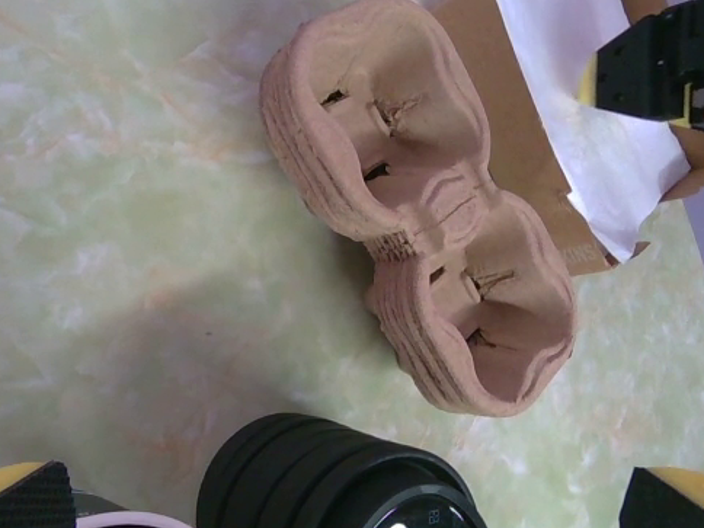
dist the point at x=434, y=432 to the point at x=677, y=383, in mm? Somewhere around 290 millimetres.
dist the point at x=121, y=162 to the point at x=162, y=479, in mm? Somewhere around 149 millimetres.
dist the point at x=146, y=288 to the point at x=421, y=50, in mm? Somewhere around 181 millimetres.
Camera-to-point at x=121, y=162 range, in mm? 268 millimetres from the camera.
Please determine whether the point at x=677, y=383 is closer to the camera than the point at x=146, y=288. No
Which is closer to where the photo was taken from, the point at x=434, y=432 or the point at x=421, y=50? It's the point at x=421, y=50.
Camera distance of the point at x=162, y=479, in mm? I'd estimate 258 millimetres.
